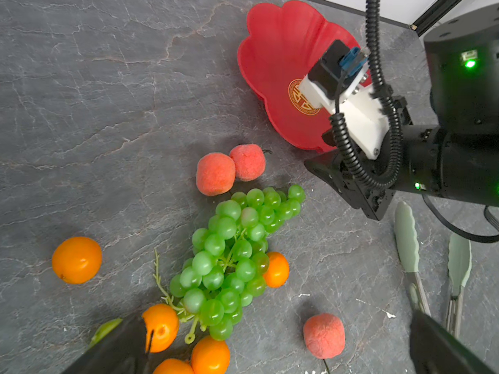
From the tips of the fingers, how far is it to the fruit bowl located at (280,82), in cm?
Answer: Distance from the claw tips to the fruit bowl located at (280,82) is estimated at 37.0 cm.
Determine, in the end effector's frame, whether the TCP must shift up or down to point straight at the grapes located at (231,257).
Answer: To aim directly at the grapes located at (231,257), the end effector must shift, in its own frame, down.
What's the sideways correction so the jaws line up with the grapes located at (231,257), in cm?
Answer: Relative to the jaws, the side-to-side position of the grapes located at (231,257) is 4.1 cm to the left.
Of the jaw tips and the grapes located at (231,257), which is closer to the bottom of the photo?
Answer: The jaw tips are closer to the bottom edge than the grapes located at (231,257).
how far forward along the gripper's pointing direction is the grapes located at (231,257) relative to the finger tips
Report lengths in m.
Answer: Only counting the approach direction, the grapes located at (231,257) is forward of the fingertip plane by 0.136 m.
